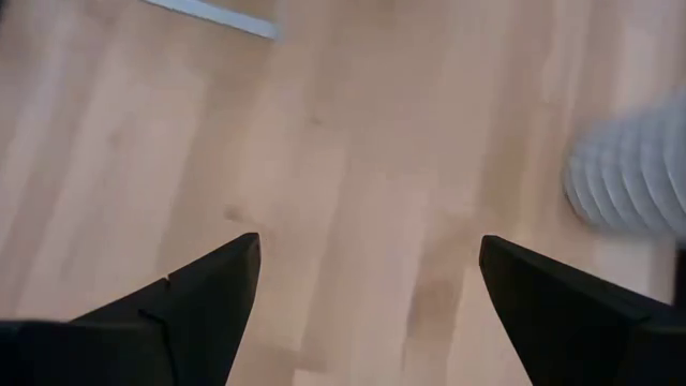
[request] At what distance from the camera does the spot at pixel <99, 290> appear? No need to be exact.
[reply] 29 cm
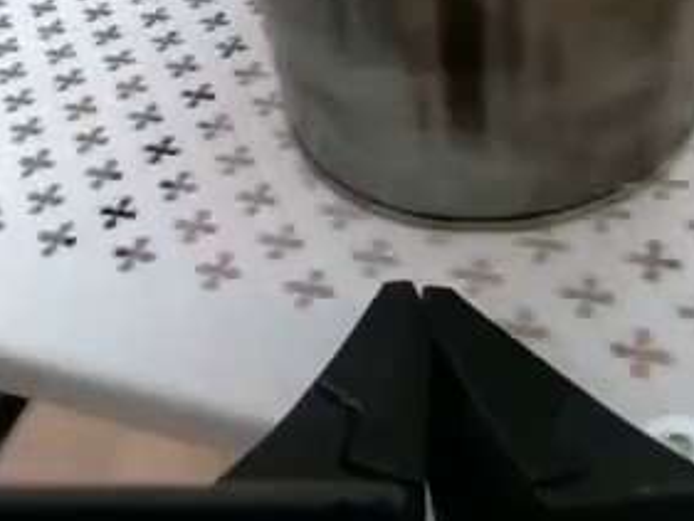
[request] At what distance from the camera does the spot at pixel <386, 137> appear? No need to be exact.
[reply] 12 cm
